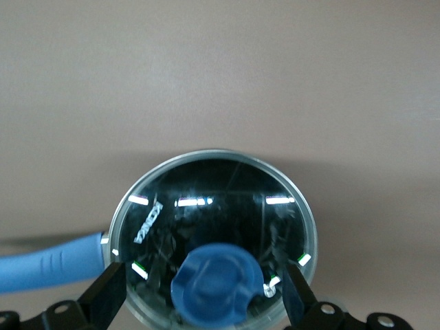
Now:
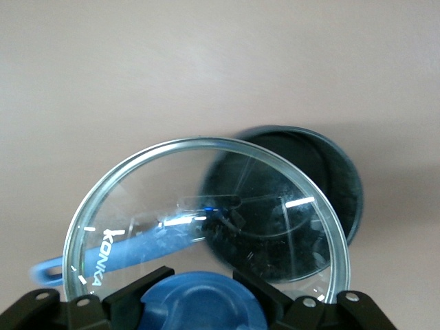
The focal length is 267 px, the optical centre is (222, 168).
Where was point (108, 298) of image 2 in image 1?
on the gripper
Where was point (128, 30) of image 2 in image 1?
[77, 11]
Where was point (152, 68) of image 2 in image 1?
[99, 60]
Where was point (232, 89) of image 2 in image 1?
[188, 101]
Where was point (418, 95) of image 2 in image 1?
[384, 146]
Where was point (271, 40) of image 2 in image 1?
[239, 57]
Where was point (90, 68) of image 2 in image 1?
[22, 43]
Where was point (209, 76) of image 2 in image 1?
[163, 82]
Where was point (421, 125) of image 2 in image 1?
[384, 178]
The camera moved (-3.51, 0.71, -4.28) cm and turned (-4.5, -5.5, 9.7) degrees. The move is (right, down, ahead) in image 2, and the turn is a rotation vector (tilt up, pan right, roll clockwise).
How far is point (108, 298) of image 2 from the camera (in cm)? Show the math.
Match in image 1: it moves with the camera, so can't triangulate
Depth by eye ≈ 11.1 cm
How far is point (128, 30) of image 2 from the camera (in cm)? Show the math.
Match in image 1: (77, 11)
Lens distortion: small
Corrected for the turn = (77, 11) rotated by (4.5, 5.5, -9.7) degrees = (77, 16)
Parallax in x = 77 - 128 = -51 px
Pixels from centre = 77 - 222 = -145 px
Depth = (focal length * move right - pixels from centre * move ahead) / parallax = (267 * (-3.51) - (-145) * (-4.28)) / (-51) = (-937.17 - 620.6) / (-51) = -1557.77 / (-51) = 30.5 cm
